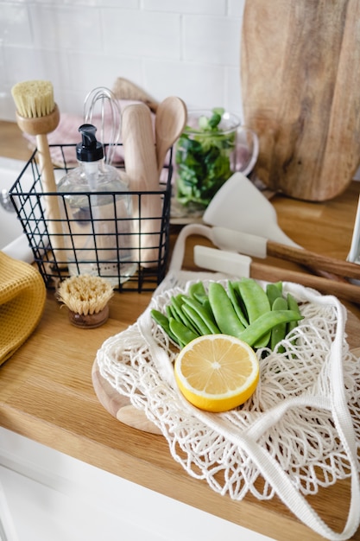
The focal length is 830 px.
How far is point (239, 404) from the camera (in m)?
0.850
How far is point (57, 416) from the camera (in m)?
0.884
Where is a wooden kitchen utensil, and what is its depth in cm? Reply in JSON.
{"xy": [142, 181], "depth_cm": 103.8}
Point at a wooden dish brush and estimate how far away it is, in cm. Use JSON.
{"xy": [39, 125], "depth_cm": 100.4}
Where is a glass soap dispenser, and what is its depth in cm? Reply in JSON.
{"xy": [96, 215], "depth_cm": 102.3}
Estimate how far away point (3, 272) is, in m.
0.989
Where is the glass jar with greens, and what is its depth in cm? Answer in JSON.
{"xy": [211, 155], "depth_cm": 115.7}
